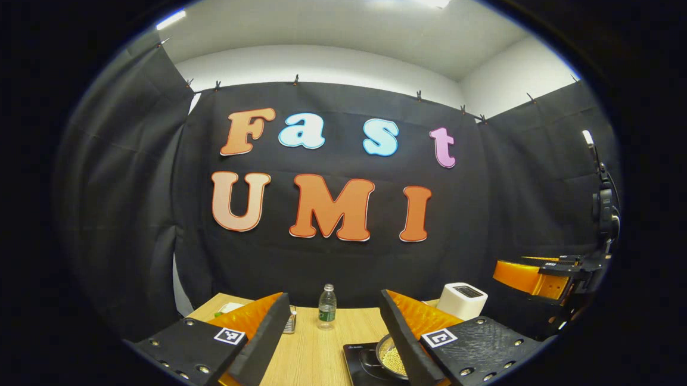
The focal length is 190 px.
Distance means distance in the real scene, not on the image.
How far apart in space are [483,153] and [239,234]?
4.976 ft

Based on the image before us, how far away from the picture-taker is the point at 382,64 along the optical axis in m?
1.238

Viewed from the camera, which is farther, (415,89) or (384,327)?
(415,89)

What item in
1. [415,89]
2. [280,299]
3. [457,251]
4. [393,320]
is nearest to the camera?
[393,320]

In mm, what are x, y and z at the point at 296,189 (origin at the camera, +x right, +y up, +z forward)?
(-207, 20, 819)

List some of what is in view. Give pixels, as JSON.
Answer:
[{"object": "table", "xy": [311, 364]}]

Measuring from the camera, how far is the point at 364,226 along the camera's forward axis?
33.33 inches

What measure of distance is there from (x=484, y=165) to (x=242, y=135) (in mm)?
1420

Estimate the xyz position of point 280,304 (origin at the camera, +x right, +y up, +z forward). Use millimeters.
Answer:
(-46, -93, 112)

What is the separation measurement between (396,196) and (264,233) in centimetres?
63.7

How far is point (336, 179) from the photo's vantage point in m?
0.849

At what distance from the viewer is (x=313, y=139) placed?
0.855m

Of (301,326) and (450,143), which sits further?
(450,143)

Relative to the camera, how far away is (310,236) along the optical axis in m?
0.814

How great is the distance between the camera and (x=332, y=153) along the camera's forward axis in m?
0.858

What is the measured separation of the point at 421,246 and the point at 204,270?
1140mm

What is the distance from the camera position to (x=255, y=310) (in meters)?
0.095

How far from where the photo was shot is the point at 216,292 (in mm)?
727
